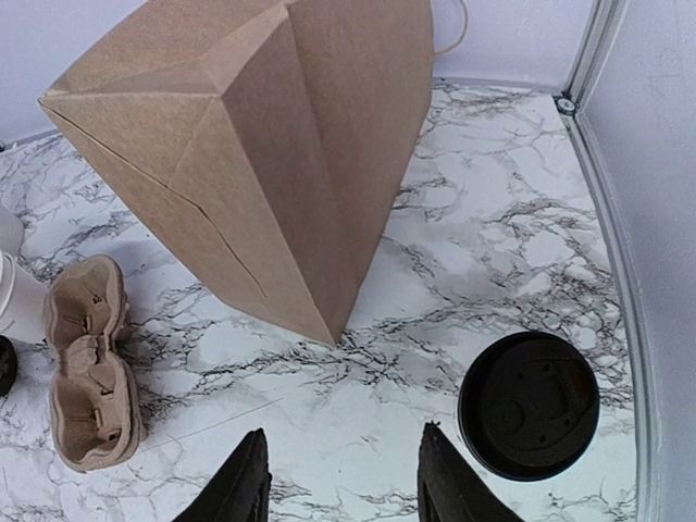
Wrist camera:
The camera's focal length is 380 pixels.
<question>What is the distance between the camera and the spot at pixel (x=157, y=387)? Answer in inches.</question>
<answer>About 12.7 in.</answer>
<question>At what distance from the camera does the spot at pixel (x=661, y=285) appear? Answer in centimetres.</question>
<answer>Roughly 30.1 cm from the viewpoint.</answer>
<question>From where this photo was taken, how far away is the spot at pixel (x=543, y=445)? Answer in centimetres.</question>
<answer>It's about 16.2 cm away.</answer>
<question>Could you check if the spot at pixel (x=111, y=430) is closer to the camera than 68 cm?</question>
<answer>Yes</answer>
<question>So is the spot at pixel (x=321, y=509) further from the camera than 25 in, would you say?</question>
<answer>No</answer>
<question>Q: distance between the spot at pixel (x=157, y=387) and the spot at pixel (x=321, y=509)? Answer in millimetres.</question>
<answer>192 mm</answer>
